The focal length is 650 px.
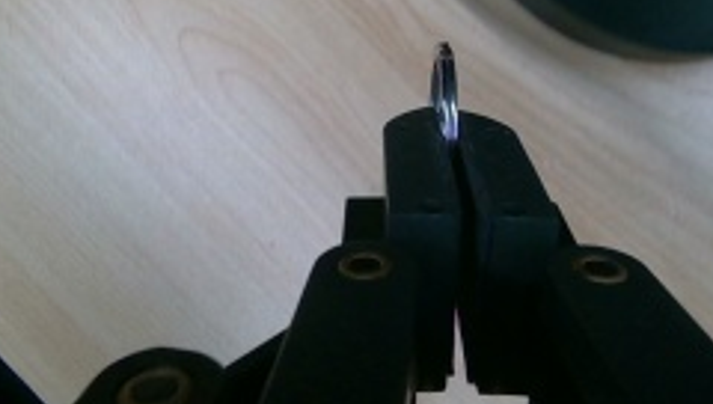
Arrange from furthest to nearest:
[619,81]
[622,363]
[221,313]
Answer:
[221,313]
[619,81]
[622,363]

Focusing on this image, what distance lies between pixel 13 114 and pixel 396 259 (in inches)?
8.85

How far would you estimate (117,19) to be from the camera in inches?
9.50

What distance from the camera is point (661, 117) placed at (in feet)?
0.714

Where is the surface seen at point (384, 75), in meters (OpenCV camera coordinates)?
(0.010, -0.046, 0.229)

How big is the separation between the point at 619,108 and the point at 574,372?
17.8 centimetres

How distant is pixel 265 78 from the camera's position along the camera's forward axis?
23.5 centimetres

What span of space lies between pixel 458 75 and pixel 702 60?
8.4 cm

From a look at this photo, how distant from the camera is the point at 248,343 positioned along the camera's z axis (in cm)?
24.4

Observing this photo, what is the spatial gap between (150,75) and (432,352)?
7.64 inches

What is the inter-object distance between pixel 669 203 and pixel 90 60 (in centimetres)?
21.7

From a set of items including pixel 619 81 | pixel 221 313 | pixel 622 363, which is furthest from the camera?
pixel 221 313

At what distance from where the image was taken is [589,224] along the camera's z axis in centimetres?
22.4

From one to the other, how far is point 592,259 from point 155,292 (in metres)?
0.203

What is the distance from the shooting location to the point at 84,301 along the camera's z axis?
0.826ft

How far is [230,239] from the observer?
0.242 meters

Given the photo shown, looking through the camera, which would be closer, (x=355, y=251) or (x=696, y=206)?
(x=355, y=251)

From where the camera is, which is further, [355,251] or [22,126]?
[22,126]

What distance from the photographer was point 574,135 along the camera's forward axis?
222 mm

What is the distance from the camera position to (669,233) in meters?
0.221

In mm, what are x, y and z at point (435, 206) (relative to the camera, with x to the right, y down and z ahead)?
(10, 0, 79)

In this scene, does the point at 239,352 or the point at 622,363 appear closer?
the point at 622,363

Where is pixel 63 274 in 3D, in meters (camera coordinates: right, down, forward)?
(-0.110, 0.027, 0.252)
